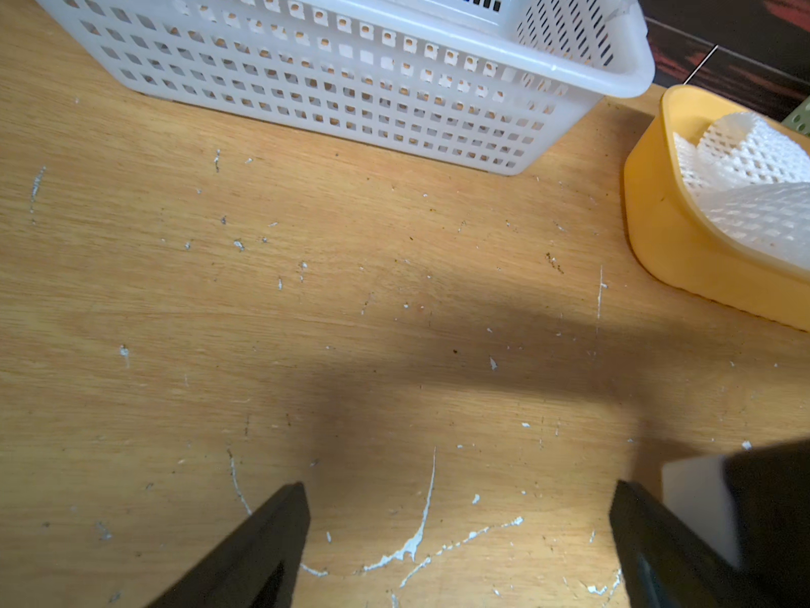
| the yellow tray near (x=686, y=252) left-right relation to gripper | Right |
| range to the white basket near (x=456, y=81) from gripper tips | 19.1 centimetres |
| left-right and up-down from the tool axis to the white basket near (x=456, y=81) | 0.2 centimetres to the right / 10.7 centimetres up |
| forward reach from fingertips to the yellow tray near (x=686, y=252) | 17.0 centimetres |
